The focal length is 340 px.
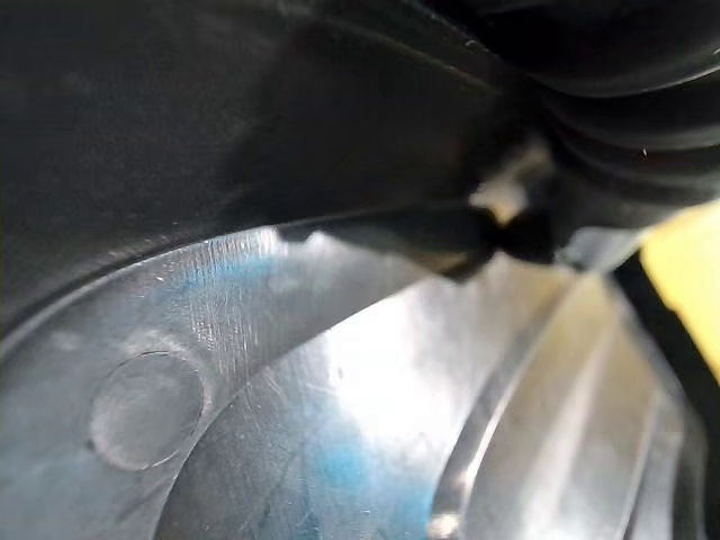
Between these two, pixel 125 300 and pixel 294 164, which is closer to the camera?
pixel 125 300

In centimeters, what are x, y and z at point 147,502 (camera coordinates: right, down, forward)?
(-3.9, 3.9, 6.0)

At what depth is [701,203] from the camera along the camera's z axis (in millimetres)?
71

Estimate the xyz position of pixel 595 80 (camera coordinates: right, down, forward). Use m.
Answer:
(0.037, -0.033, 0.056)

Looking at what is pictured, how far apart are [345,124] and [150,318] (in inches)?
2.07

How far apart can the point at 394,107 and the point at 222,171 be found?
3.8 cm

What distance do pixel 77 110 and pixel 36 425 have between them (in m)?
0.048

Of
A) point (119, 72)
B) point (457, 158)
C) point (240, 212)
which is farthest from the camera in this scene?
point (457, 158)

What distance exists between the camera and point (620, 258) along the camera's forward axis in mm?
103

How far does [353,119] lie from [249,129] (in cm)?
2.1

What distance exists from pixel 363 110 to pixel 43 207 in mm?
54

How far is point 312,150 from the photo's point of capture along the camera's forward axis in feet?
0.244

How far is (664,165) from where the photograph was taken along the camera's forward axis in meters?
0.070

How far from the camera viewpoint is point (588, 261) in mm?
113

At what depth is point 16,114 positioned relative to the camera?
44 millimetres

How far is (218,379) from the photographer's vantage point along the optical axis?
6.9 centimetres

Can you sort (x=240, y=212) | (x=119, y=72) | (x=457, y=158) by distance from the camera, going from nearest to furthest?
(x=119, y=72), (x=240, y=212), (x=457, y=158)

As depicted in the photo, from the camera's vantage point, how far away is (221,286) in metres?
0.069

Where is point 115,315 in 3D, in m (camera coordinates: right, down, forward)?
(-0.044, 0.006, 0.059)

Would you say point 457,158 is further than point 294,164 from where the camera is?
Yes

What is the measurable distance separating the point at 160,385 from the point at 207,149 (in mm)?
45

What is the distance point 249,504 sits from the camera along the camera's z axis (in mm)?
69

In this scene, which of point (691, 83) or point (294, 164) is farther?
point (294, 164)
